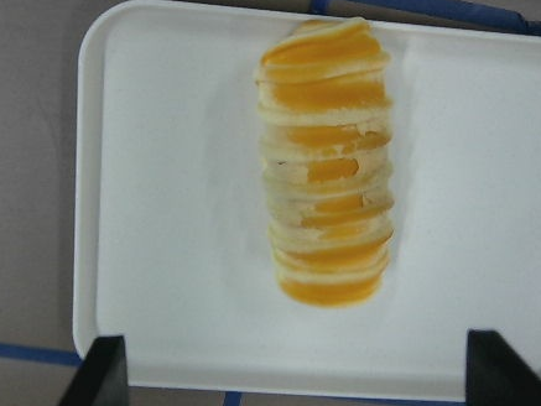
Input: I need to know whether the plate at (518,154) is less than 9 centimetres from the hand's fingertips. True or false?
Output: false
